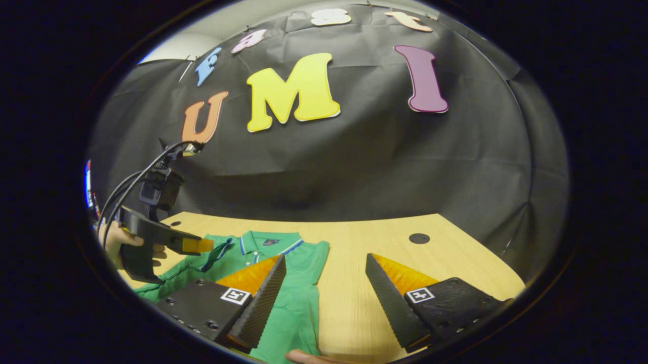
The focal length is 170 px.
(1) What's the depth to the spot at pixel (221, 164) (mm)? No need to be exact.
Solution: 532
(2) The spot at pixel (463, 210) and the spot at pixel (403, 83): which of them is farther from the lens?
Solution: spot at pixel (463, 210)
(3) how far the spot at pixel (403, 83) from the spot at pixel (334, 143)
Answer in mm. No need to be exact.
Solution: 319
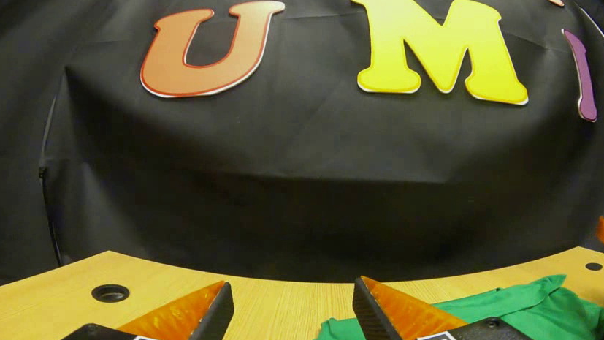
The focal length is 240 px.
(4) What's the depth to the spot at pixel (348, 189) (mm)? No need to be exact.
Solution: 369
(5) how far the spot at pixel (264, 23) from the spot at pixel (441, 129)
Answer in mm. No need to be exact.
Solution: 391
